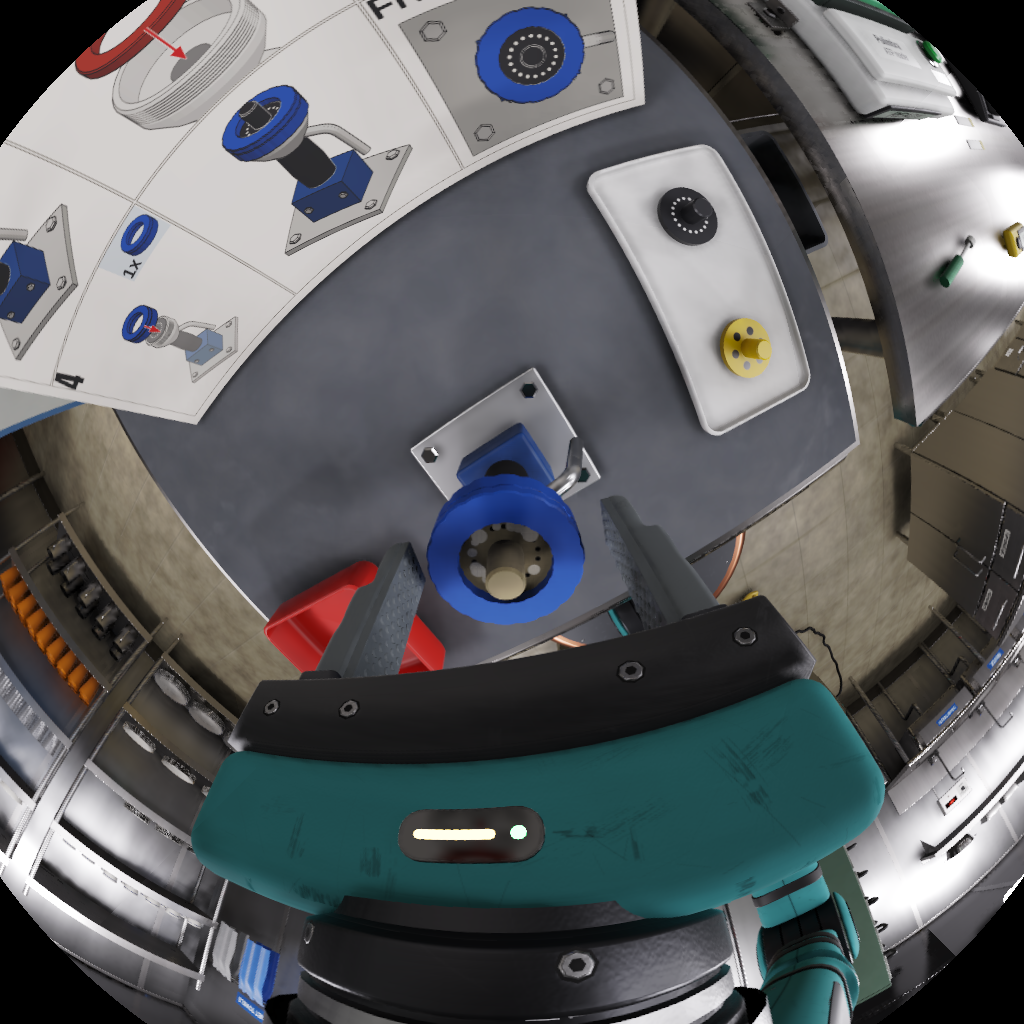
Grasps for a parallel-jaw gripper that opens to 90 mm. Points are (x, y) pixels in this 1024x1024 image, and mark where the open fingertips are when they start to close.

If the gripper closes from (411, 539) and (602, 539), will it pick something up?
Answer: Yes

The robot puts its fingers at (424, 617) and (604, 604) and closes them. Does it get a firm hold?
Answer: No

